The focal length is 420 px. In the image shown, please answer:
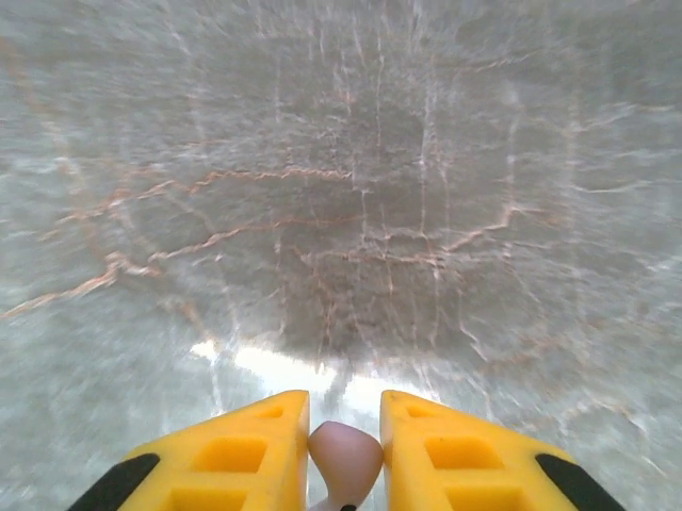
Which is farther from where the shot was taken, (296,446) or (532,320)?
(532,320)

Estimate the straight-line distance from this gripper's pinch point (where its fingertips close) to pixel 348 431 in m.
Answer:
0.005

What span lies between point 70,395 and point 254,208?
3.20 inches

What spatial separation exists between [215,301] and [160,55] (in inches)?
2.53

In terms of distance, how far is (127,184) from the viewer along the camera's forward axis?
109 mm

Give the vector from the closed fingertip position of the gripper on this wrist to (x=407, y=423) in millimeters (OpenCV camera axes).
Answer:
(11, -5, -20)

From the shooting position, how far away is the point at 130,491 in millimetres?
55

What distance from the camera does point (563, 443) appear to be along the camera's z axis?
118 mm

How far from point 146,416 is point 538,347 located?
0.376 feet

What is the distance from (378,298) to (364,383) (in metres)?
0.025

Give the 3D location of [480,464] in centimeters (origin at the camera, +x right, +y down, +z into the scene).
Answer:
(2.3, 3.6, 7.1)

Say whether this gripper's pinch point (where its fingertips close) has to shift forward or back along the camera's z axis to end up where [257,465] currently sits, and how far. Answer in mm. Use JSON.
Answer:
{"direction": "back", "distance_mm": 22}

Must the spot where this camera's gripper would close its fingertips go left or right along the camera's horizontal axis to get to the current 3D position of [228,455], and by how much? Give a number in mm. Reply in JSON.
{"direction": "left", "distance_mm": 21}

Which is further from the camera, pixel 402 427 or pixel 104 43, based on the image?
pixel 104 43

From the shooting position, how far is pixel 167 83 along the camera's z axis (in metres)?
0.103

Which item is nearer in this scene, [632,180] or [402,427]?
[402,427]

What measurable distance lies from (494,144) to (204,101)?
73mm

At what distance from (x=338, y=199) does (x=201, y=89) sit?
1.71 inches

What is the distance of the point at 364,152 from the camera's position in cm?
10.4

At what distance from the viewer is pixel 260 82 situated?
102 mm

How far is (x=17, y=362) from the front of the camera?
122mm

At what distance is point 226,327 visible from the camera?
11.6cm

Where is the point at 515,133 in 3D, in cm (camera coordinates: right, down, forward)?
(4.1, -2.9, 10.1)

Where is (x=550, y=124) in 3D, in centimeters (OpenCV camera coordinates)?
(5.0, -3.1, 10.0)

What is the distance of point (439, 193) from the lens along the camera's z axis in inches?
4.13
